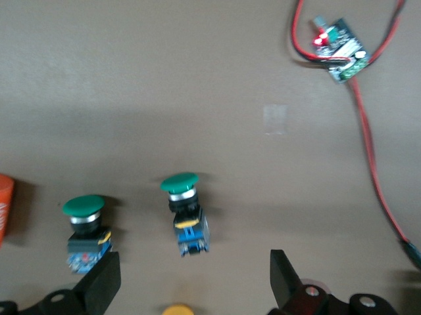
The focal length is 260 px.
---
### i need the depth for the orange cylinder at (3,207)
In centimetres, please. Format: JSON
{"answer_cm": 25.8}

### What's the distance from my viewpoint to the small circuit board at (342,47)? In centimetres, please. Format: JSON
{"answer_cm": 23.6}

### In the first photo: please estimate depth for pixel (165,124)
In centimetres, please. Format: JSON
{"answer_cm": 26.1}

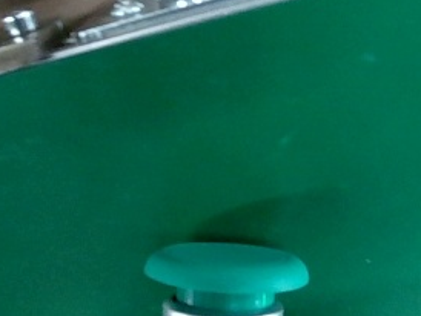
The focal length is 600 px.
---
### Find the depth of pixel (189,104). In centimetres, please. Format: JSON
{"answer_cm": 14.2}

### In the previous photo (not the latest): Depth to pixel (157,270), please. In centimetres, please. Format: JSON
{"answer_cm": 29.6}

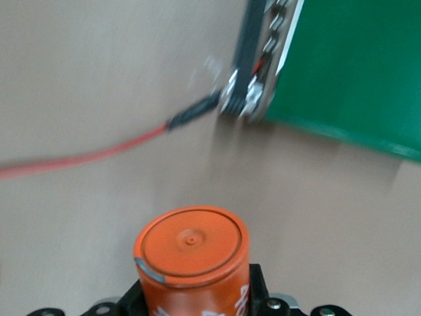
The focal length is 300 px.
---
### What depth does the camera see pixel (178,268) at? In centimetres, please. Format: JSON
{"answer_cm": 10.7}

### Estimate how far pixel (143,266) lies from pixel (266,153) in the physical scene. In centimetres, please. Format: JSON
{"answer_cm": 17.6}

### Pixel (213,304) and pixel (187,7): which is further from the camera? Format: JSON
{"answer": "pixel (187,7)"}

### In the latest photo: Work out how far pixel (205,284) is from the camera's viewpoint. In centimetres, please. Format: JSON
{"answer_cm": 10.3}

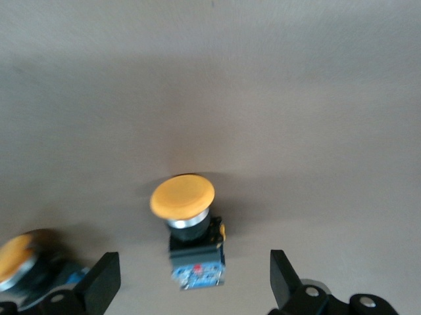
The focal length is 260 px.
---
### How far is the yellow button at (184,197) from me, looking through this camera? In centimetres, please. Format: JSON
{"answer_cm": 15.4}

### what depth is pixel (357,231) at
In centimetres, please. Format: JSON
{"answer_cm": 19.7}

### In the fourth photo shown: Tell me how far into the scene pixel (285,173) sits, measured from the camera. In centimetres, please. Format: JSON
{"answer_cm": 17.1}

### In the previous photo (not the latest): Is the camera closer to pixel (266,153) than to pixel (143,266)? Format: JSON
{"answer": false}

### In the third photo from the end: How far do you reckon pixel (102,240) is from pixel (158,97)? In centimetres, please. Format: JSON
{"answer_cm": 4.3}

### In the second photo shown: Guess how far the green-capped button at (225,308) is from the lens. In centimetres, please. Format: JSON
{"answer_cm": 14.2}

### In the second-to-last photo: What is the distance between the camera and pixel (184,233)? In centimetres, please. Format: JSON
{"answer_cm": 12.3}

